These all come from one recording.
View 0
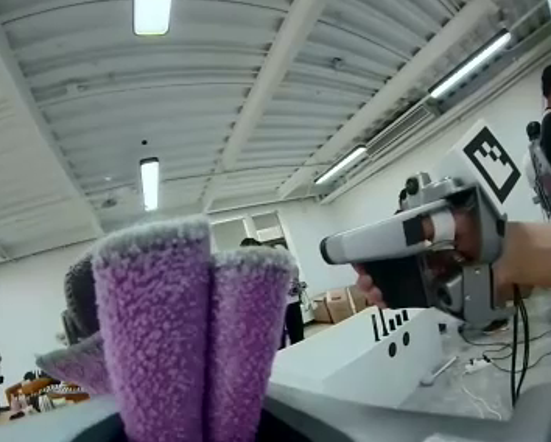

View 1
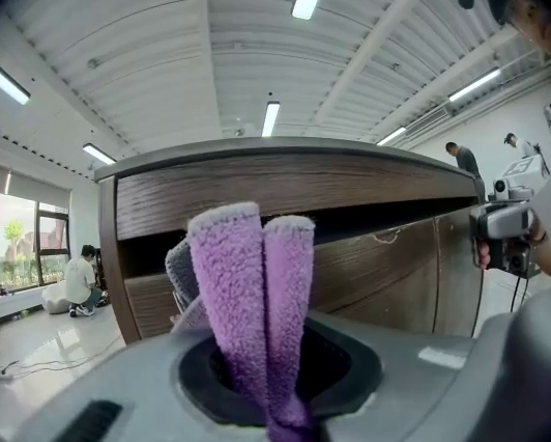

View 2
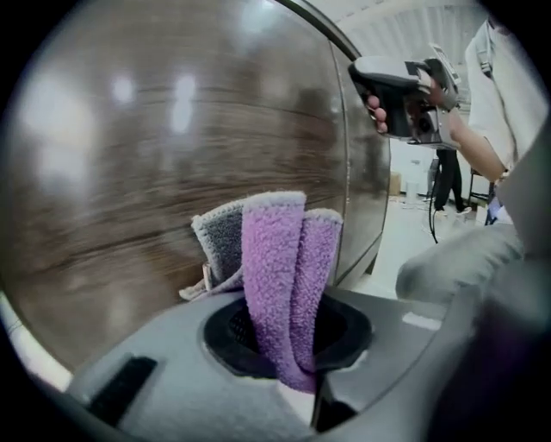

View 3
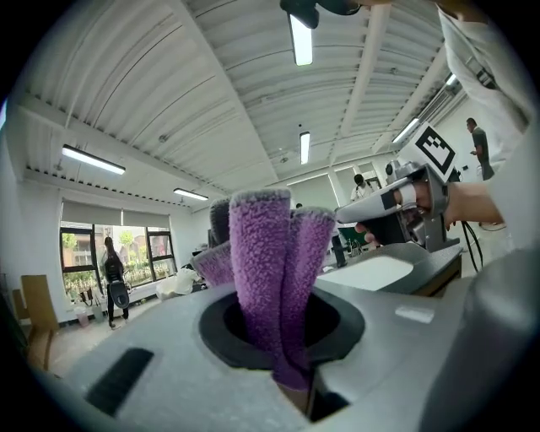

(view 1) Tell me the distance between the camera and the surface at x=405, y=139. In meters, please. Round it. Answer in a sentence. I'd estimate 3.5 m.
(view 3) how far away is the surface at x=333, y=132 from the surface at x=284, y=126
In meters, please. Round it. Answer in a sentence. I'd say 1.3 m.
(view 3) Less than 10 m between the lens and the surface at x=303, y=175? Yes
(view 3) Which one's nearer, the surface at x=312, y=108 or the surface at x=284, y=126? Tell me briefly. The surface at x=312, y=108.
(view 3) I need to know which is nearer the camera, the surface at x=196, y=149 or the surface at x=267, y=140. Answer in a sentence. The surface at x=196, y=149 is closer to the camera.
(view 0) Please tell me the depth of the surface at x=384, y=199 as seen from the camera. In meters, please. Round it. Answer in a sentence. I'd estimate 4.9 m.
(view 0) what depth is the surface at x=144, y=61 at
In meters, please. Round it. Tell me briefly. Estimated at 1.4 m.
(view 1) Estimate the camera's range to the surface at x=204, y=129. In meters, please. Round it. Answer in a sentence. It's roughly 2.7 m from the lens.
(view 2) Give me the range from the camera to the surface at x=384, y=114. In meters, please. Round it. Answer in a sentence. I'd estimate 0.1 m.
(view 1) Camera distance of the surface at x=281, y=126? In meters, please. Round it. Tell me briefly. Somewhere near 3.1 m.
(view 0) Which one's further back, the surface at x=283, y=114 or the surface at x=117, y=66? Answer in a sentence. The farther one is the surface at x=283, y=114.
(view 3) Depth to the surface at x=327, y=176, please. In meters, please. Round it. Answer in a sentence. It's roughly 4.2 m from the lens.
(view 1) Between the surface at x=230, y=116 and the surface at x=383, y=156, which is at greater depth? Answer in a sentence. That would be the surface at x=230, y=116.
